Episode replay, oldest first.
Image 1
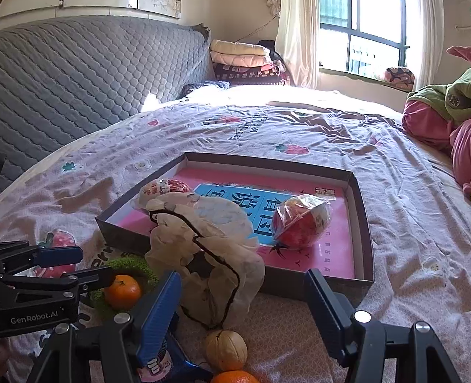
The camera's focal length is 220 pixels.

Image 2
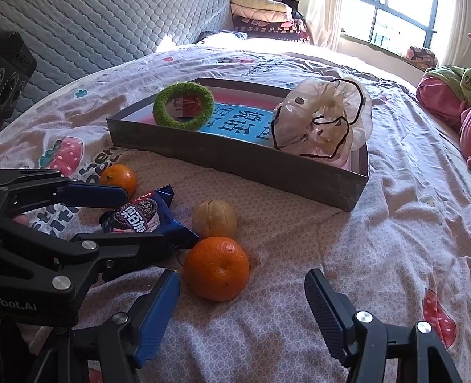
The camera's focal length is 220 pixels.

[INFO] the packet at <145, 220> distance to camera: 14.2 cm.
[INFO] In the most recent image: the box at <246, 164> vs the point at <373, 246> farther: The box at <246, 164>.
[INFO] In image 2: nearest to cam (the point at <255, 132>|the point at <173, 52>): The point at <255, 132>.
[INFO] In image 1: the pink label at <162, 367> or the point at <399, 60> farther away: The point at <399, 60>.
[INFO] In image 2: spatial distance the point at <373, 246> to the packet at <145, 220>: 17.4 cm.
